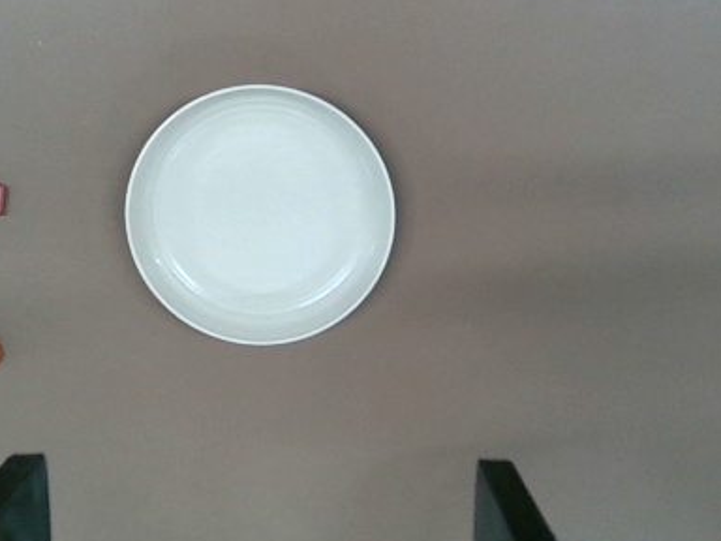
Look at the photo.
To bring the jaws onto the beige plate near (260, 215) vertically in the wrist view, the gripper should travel 1.1cm up.
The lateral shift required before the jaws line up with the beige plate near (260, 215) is 2.8cm to the left.
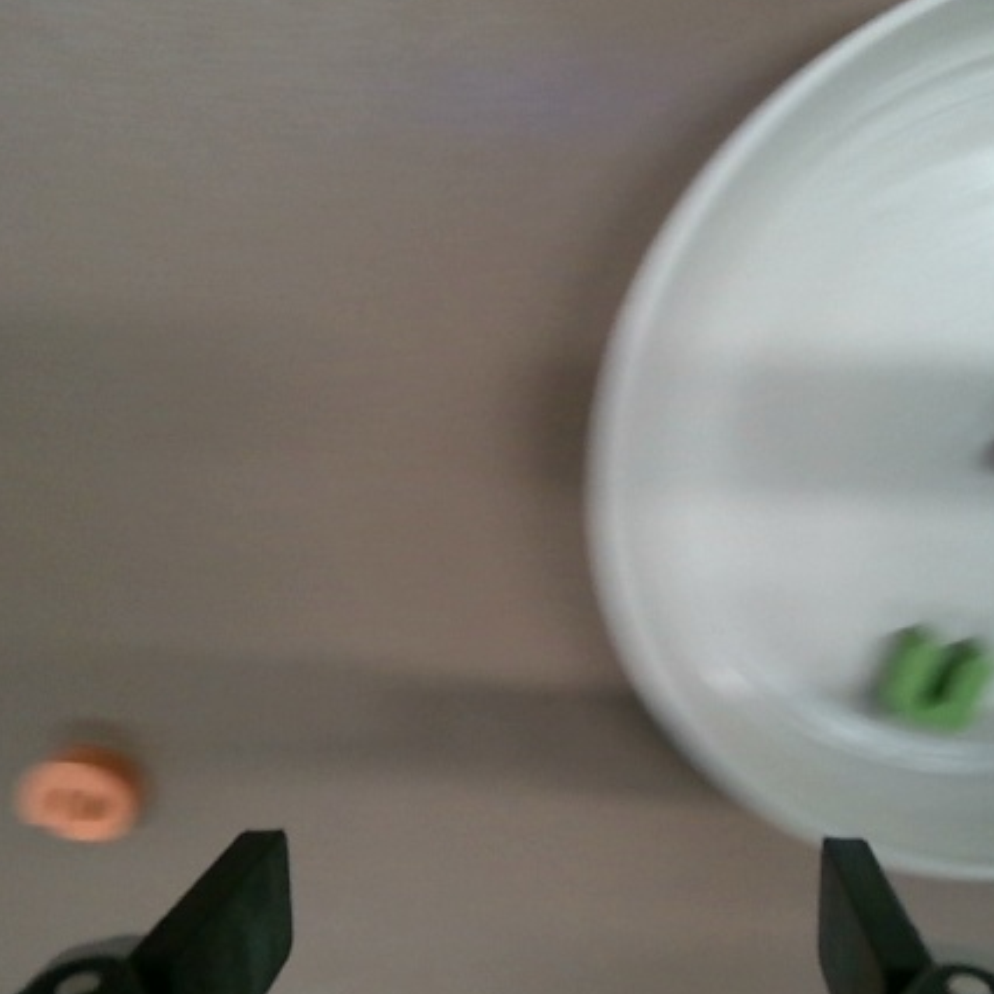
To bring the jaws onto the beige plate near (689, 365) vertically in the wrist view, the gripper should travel 9.0cm up.
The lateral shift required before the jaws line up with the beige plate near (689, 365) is 2.5cm to the right.
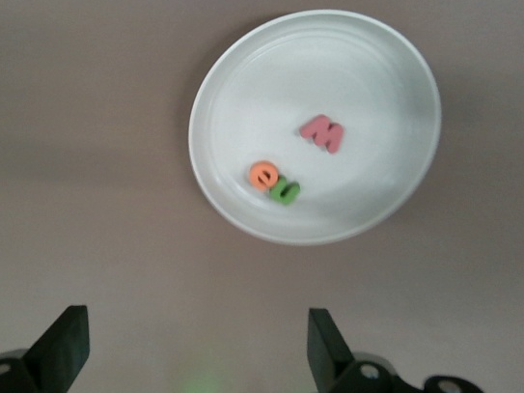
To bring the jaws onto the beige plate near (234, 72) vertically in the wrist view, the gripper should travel 12.7cm up.
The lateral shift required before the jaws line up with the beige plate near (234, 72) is 1.8cm to the right.
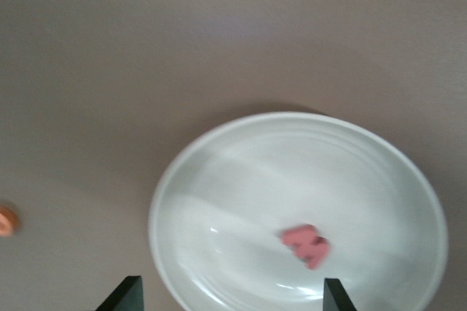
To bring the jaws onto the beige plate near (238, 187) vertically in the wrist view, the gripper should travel 4.3cm up.
